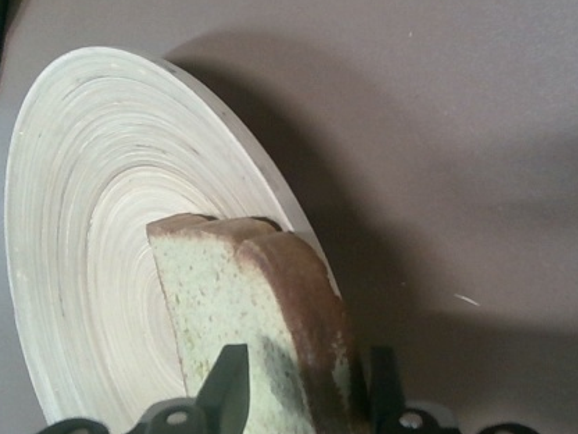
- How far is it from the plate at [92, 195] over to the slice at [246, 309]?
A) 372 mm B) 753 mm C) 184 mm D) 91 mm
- C
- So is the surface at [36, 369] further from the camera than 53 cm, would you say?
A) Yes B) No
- B
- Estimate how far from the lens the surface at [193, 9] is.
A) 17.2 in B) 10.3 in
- B
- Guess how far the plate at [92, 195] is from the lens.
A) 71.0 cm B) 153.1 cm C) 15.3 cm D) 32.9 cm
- D
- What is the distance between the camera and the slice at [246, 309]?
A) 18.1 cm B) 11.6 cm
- A
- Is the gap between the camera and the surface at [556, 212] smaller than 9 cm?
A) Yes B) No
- B
